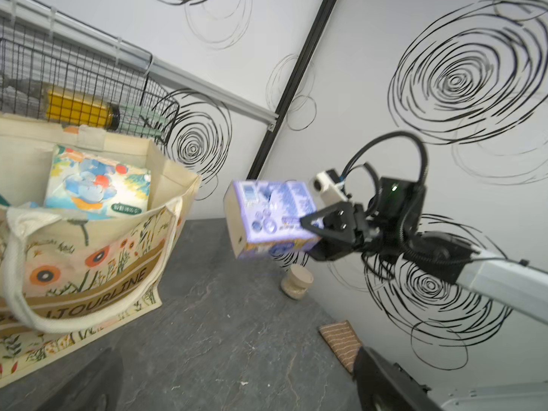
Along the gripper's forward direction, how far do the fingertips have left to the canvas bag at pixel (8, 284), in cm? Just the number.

11.0

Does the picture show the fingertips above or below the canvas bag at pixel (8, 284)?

below

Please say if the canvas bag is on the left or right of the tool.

left

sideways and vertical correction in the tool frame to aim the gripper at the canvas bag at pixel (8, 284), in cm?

left 20.4, then down 6.5

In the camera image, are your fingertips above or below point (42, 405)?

above

